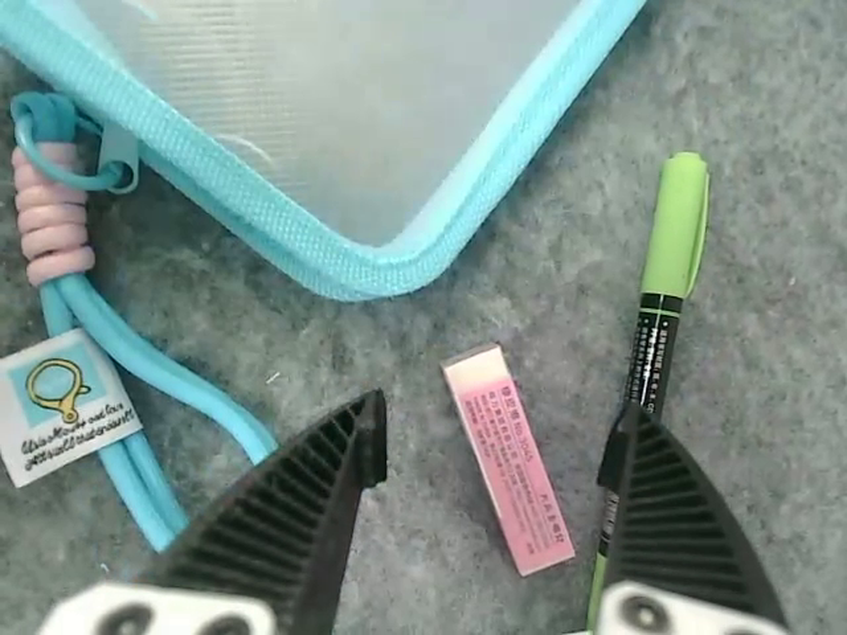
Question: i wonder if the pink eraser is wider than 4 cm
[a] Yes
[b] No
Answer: [b]

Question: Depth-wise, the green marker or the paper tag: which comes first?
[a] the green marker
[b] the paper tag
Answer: [b]

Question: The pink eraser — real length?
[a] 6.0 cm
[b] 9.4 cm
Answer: [a]

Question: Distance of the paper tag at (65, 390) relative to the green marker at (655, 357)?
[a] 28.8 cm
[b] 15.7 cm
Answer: [b]

